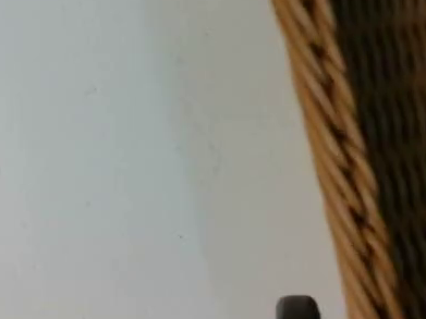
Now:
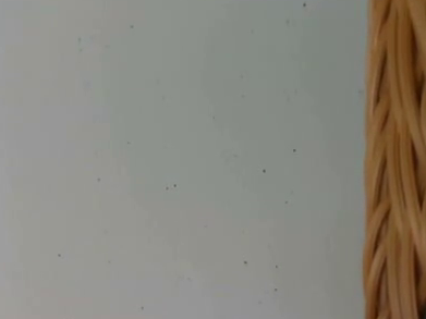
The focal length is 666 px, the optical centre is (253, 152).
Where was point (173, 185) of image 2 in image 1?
[91, 83]
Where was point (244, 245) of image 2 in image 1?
[171, 126]
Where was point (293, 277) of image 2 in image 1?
[226, 148]
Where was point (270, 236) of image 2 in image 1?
[196, 114]
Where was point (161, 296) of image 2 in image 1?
[99, 184]
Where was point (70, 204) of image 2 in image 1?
out of view
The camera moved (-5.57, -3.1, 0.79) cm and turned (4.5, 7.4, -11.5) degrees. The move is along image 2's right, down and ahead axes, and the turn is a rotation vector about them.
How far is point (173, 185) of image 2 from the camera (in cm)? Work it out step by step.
In image 1: (91, 83)
Lens distortion: small
With the camera's turn undone = (91, 83) rotated by (-4.5, -7.4, 11.5) degrees = (11, 93)
Shift in x = 11 - 173 = -162 px
Pixels from centre = 11 - 253 = -242 px
Depth = (focal length * move right - pixels from centre * move ahead) / shift = (666 * (-5.57) - (-242) * 0.79) / (-162) = (-3709.62 - (-191.18)) / (-162) = -3518.44 / (-162) = 21.7 cm
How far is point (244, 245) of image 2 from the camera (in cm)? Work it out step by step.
In image 1: (171, 126)
Lens distortion: small
With the camera's turn undone = (171, 126) rotated by (-4.5, -7.4, 11.5) degrees = (84, 153)
Shift in x = 84 - 244 = -160 px
Pixels from centre = 84 - 253 = -169 px
Depth = (focal length * move right - pixels from centre * move ahead) / shift = (666 * (-5.57) - (-169) * 0.79) / (-160) = (-3709.62 - (-133.51)) / (-160) = -3576.11 / (-160) = 22.4 cm
